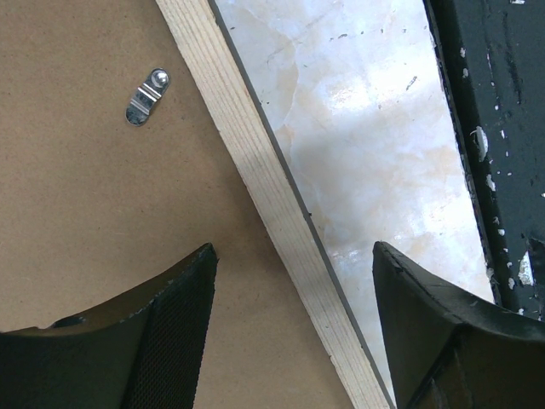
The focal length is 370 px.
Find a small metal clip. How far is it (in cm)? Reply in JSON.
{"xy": [149, 93], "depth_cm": 13.2}
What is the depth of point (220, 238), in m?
0.15
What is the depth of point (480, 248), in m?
0.17
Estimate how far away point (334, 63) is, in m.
0.14
